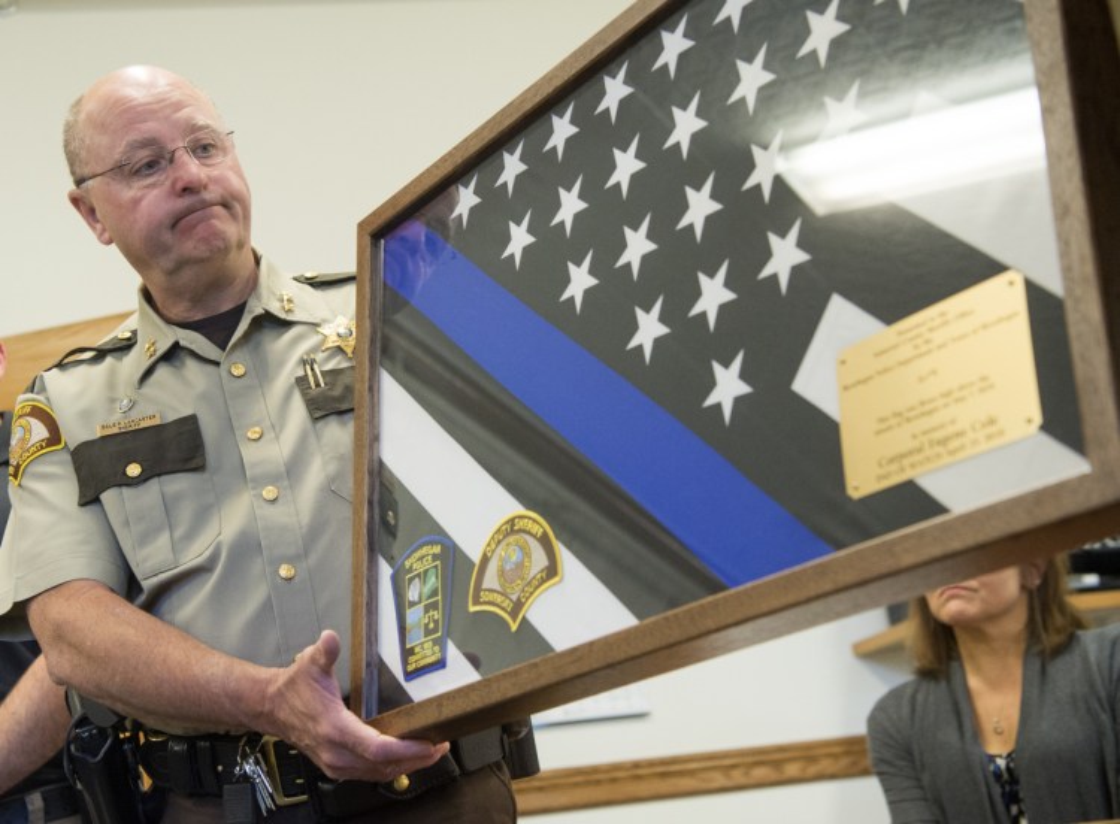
the eyeglasses seen at 165,158 camera range - 2.36 metres
the eyeglasses seen at 165,158 measured length - 0.18 metres
the duty belt seen at 297,769_width - 0.05 metres
point-to-point distance the eyeglasses seen at 165,158–the duty belt seen at 297,769 - 0.69 metres
the duty belt seen at 297,769 range from camera - 2.15 metres
